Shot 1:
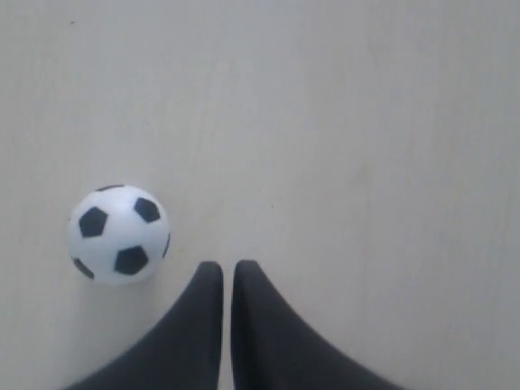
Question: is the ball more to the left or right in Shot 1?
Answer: left

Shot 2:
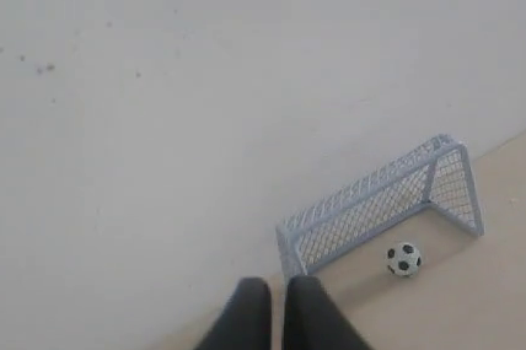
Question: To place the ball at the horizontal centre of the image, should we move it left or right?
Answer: left

